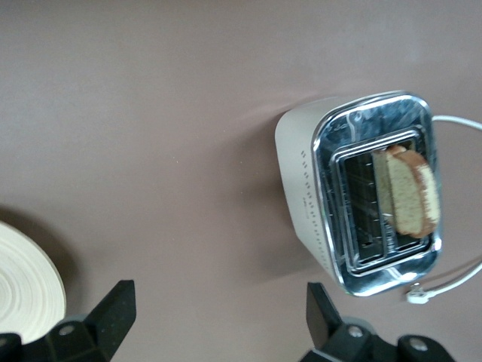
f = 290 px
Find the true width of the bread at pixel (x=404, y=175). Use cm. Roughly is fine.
7 centimeters
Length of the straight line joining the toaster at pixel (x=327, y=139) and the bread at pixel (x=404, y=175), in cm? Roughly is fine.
9 centimeters
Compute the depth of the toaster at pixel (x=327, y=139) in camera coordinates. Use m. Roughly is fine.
0.32 meters
